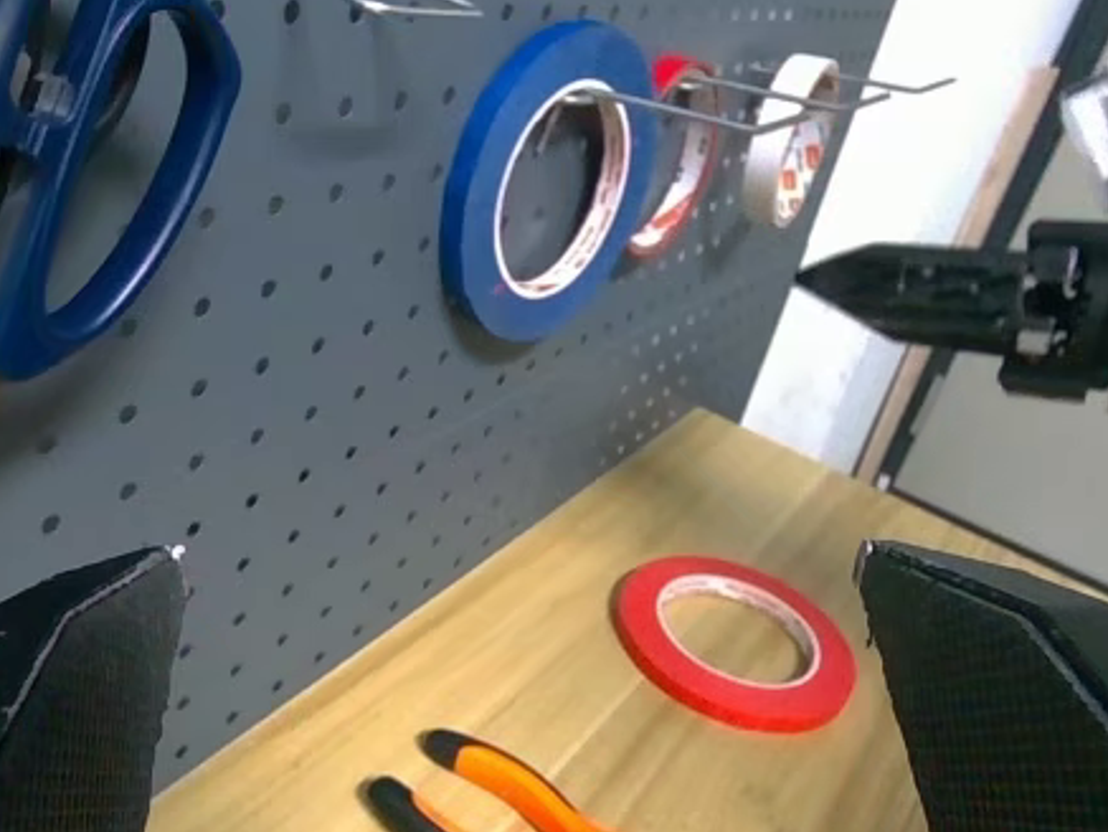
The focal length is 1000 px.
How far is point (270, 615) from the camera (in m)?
0.371
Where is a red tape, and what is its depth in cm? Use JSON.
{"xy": [802, 703], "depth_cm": 43.1}
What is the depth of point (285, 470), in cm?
35.0
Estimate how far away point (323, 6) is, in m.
0.255
